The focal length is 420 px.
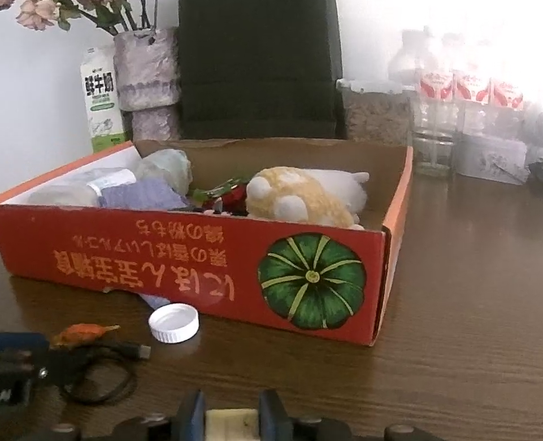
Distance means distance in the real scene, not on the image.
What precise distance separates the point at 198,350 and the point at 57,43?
922 millimetres

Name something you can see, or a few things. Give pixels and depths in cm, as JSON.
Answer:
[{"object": "black paper bag", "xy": [259, 57], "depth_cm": 63.5}]

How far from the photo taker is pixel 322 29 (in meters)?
0.586

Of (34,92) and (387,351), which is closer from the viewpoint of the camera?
(387,351)

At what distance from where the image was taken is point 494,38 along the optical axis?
60.0 centimetres

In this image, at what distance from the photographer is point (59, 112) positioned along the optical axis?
915 millimetres

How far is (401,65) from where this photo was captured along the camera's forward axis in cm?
67.3

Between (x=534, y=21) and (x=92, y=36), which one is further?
(x=92, y=36)

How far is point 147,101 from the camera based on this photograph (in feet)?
2.337

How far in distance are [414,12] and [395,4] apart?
0.111ft

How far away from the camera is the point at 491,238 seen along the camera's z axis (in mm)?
375

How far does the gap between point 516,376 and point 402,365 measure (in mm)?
70

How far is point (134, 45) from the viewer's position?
671mm

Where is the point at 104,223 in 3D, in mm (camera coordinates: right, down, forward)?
(-109, -1, 262)

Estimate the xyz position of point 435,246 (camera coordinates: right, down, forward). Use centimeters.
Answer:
(14.7, 1.9, 35.7)

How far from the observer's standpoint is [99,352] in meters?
0.230

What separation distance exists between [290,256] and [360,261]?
3.8 centimetres

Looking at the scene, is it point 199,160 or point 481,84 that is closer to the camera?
point 199,160
